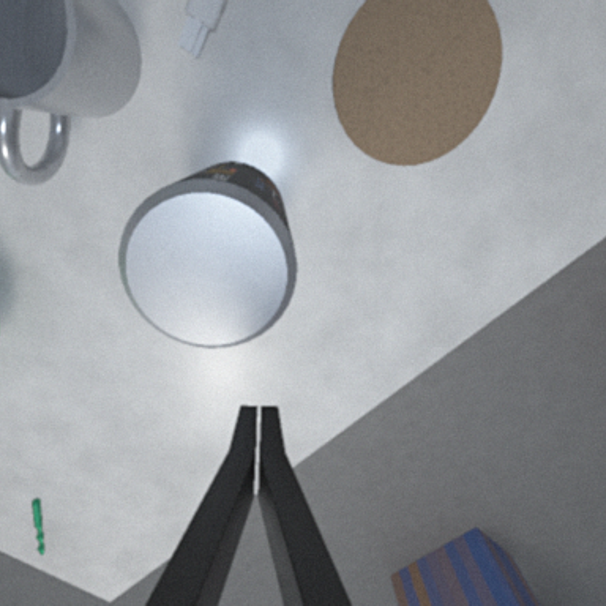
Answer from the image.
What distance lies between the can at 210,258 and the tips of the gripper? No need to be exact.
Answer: About 66 mm
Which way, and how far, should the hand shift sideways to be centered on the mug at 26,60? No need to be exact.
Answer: Left by 131 mm
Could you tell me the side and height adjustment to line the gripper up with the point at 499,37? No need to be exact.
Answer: Right by 132 mm, up by 146 mm
